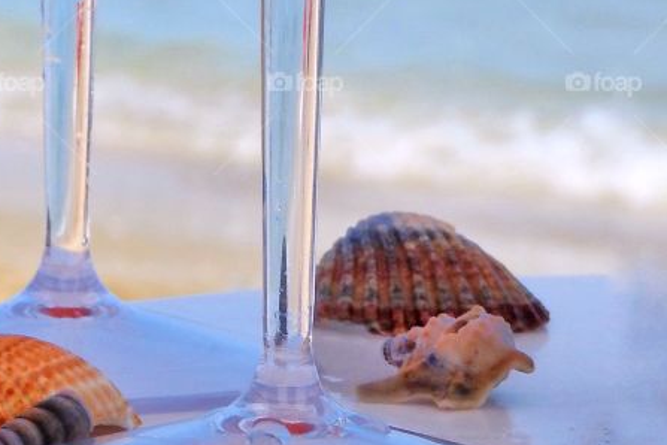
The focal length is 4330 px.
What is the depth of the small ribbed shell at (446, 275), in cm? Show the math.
Endpoints: (314, 311), (548, 311)
Actual span: about 4.0 cm
Span in the image = 548 - 314 = 234 px
Depth = focal length * actual span / span in the image = 4330 * 4.0 / 234 = 74.0 cm
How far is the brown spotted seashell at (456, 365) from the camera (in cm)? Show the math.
Endpoints: (360, 401), (508, 324)
Actual span: about 2.7 cm
Span in the image = sqrt((508 - 360)^2 + (401 - 324)^2) = 167 px
Depth = focal length * actual span / span in the image = 4330 * 2.7 / 167 = 70.0 cm
